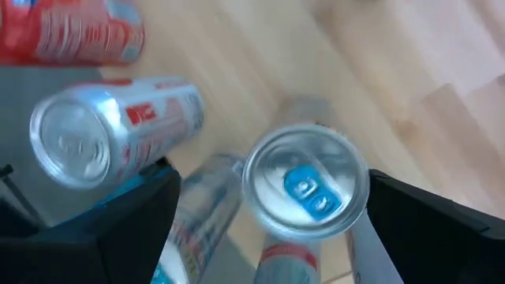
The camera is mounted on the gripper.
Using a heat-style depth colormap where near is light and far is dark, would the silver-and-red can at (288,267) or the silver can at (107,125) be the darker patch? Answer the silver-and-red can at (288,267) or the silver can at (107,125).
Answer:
the silver-and-red can
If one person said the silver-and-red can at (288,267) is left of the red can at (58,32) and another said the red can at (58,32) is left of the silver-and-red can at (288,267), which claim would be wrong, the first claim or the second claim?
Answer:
the first claim
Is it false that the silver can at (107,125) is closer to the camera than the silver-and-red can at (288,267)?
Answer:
no
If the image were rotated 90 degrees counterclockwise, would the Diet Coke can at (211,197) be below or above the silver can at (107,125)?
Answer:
above
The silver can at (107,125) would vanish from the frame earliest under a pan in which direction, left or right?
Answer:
right
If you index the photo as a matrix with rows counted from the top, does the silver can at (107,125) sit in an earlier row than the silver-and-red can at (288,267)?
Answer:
yes
